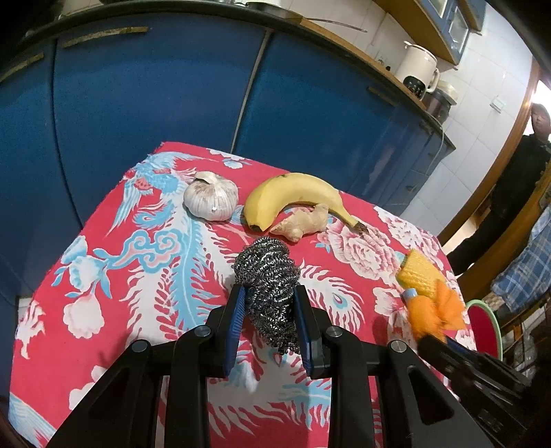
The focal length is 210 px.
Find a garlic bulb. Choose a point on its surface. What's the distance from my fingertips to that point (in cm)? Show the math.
Where the fingertips would meet: pixel (270, 291), depth ≈ 13.1 cm
Garlic bulb: pixel (211, 200), depth ≈ 18.4 cm
Forward = object depth - fingertip depth = 18.4 - 13.1 = 5.3 cm
Right of the fingertips ≈ -5.3 cm
Down from the fingertips ≈ -6.6 cm
Distance = √(forward² + right² + down²) = √(5.3² + (-5.3)² + (-6.6)²) = 10.0 cm
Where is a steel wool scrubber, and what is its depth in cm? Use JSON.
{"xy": [270, 276], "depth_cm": 11.7}
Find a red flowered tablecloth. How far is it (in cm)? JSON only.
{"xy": [114, 276], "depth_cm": 13.3}
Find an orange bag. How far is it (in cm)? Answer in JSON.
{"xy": [434, 314], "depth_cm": 12.4}
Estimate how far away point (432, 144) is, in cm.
73.5
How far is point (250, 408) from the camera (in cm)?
10.4
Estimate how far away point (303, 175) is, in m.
0.253
